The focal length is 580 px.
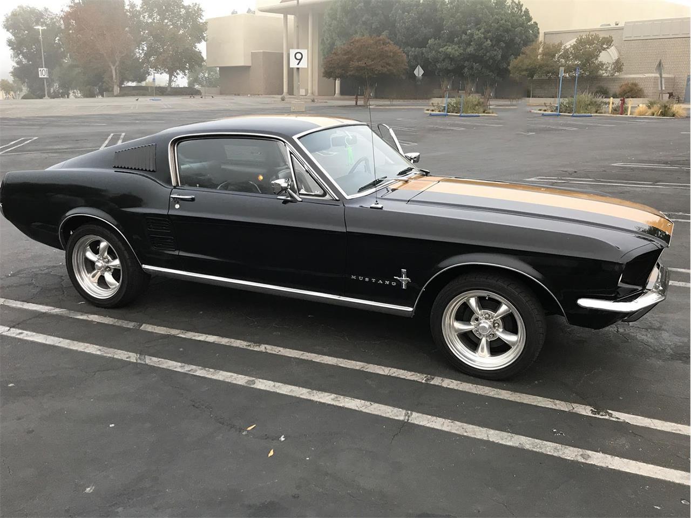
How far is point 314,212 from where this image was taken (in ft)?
13.2

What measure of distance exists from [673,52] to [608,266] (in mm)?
57366

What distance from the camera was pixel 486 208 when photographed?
12.6ft

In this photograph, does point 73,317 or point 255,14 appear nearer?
point 73,317

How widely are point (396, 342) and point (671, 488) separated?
2.02m

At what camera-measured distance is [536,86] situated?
5403 cm

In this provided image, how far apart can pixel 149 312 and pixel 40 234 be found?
1228mm

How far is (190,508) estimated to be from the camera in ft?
8.56

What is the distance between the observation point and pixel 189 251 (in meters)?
4.50

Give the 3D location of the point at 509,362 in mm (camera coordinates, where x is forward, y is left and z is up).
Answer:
(3705, -1043, -660)

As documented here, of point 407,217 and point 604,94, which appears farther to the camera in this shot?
point 604,94

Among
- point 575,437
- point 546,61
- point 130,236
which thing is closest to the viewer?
point 575,437

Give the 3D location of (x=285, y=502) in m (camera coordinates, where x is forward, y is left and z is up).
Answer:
(2.65, 0.27, -1.10)

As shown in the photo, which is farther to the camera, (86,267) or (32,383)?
(86,267)

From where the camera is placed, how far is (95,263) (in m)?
4.98

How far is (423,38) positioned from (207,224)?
5484 centimetres

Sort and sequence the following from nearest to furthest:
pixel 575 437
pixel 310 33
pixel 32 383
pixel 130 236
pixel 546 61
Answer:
pixel 575 437 < pixel 32 383 < pixel 130 236 < pixel 546 61 < pixel 310 33

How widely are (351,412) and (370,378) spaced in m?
0.44

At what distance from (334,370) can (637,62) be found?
58.0 metres

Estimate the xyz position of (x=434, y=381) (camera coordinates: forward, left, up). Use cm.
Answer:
(377, -58, -79)

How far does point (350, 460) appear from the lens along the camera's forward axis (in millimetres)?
2963

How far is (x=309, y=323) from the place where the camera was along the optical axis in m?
4.70

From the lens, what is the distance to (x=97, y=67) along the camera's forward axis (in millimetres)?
70625
